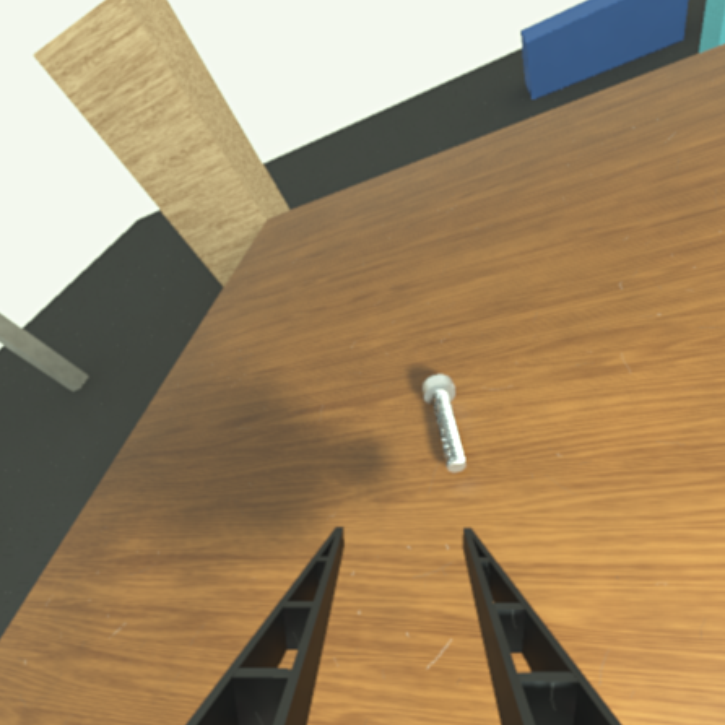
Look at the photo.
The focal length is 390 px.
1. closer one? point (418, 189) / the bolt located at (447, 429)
The bolt located at (447, 429).
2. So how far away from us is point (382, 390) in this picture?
Around 32.3 centimeters.
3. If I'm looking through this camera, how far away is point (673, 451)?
Around 19.4 centimeters.
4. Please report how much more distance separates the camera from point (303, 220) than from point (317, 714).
Around 50.8 centimeters.
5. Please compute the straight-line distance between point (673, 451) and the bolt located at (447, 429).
Around 12.4 centimeters.
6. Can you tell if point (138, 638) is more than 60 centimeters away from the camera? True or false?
False.
